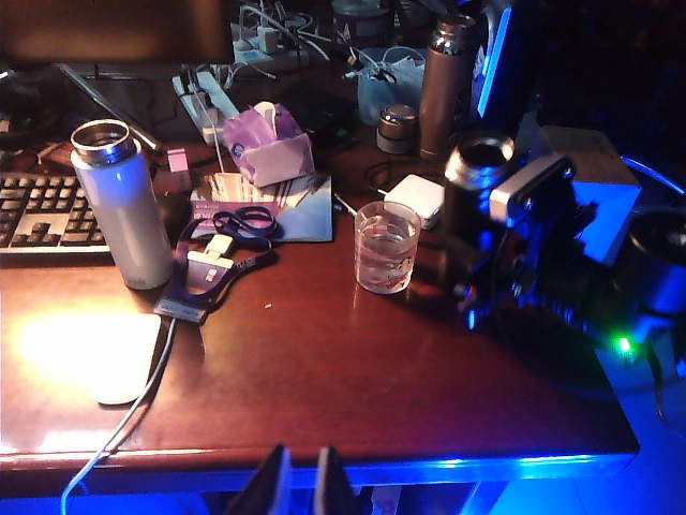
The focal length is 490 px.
If the image were mirrored left to right before planning, on which side, left or right, would the thermos appear?
A: right
B: left
Answer: B
Hooking the thermos and towing it rightward across the picture would take it which way, away from the centre or toward the centre?
A: away from the centre
B: toward the centre
Answer: A
